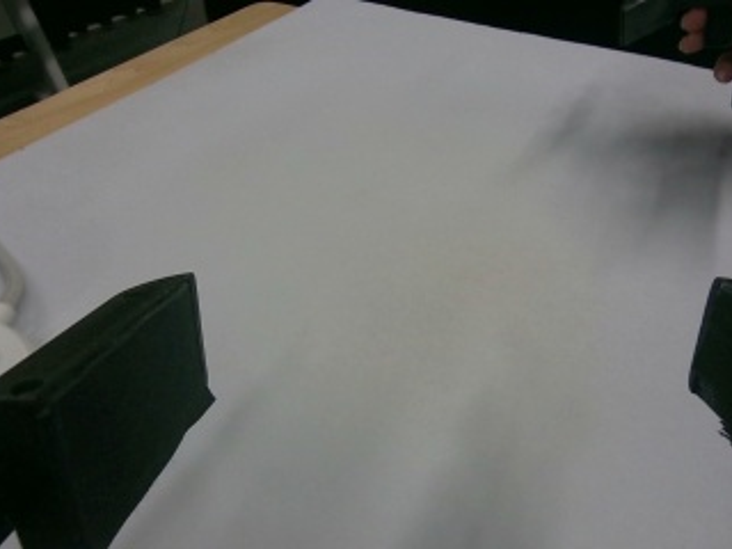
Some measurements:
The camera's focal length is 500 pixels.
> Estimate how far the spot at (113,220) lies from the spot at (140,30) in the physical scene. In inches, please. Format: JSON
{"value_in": 63.5}
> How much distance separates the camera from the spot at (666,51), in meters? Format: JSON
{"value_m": 0.501}
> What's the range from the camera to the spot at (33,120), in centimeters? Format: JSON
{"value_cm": 42.9}
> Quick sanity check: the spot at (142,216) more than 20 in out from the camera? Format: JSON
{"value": false}
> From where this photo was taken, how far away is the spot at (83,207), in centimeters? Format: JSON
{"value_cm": 33.3}
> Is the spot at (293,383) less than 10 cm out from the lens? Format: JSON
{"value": false}
